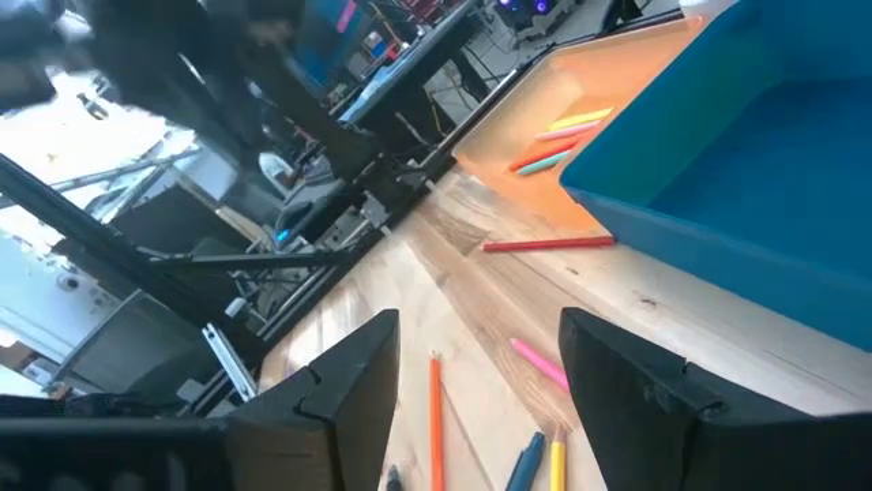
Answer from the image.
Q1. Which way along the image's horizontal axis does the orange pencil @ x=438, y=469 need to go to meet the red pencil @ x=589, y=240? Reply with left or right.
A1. Right

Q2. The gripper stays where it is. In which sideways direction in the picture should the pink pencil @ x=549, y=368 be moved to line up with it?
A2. Left

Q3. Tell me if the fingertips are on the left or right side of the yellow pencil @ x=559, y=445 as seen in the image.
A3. Left

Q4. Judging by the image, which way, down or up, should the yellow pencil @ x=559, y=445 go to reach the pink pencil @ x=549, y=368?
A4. Up

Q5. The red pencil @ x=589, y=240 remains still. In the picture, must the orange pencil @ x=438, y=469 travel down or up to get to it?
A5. Up

